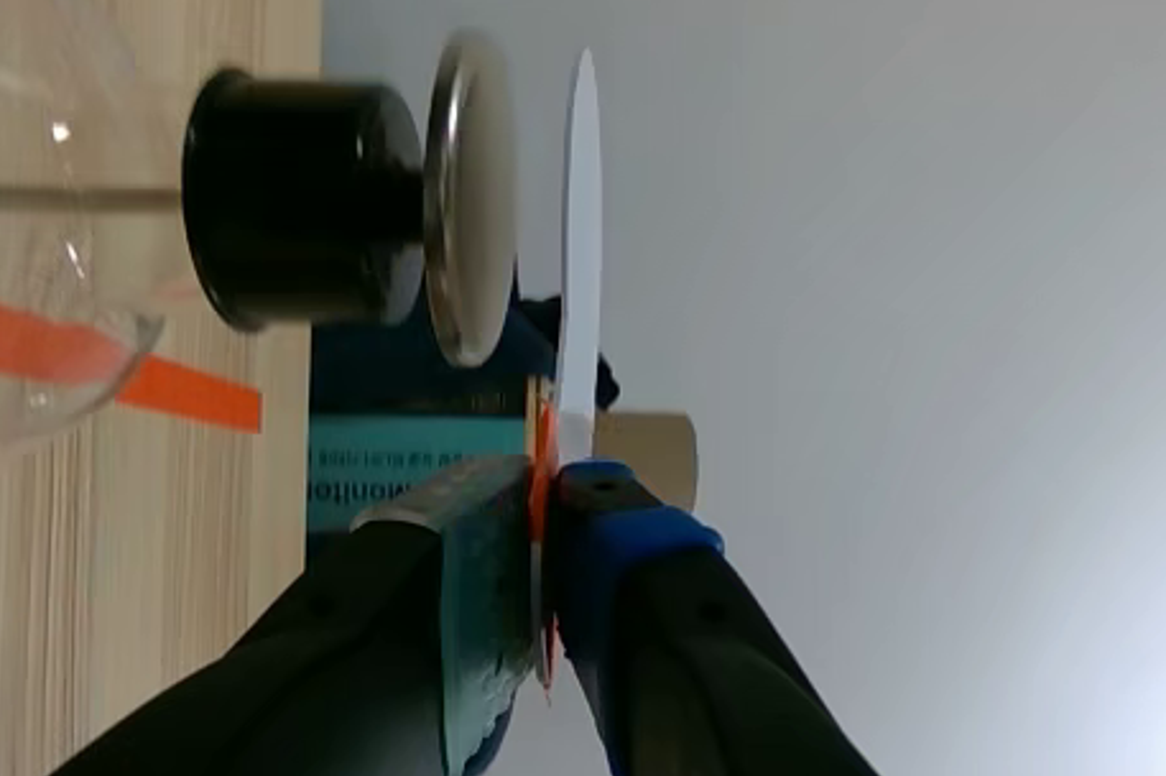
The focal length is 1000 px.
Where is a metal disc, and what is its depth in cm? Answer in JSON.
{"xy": [468, 192], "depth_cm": 13.9}
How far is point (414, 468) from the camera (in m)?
0.591
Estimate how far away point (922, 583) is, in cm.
132.8
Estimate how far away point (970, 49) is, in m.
0.905
